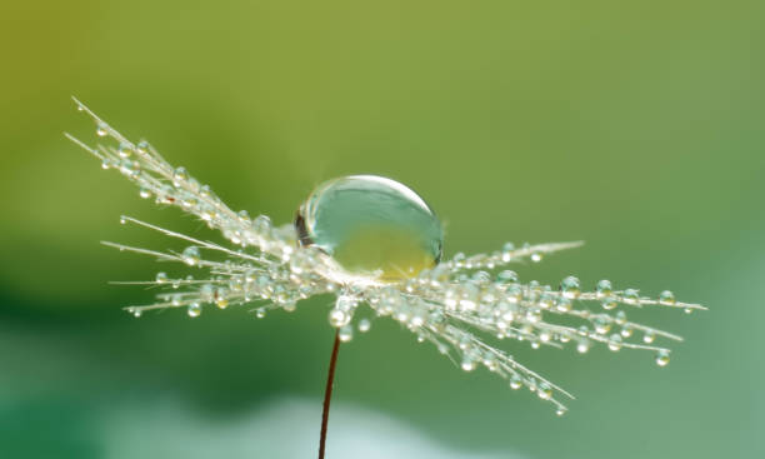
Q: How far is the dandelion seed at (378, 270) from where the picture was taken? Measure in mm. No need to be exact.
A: 19
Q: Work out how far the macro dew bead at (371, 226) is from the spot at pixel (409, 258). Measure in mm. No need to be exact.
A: 1
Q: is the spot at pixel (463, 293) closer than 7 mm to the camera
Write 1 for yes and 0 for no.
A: 0
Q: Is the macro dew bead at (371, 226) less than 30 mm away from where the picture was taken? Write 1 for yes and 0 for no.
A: 1
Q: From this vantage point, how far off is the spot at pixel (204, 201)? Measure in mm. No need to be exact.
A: 19
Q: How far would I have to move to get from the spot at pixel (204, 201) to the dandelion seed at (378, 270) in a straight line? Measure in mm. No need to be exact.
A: 3
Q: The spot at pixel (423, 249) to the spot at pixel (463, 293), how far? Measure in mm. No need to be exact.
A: 2
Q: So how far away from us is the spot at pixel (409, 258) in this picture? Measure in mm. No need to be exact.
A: 19
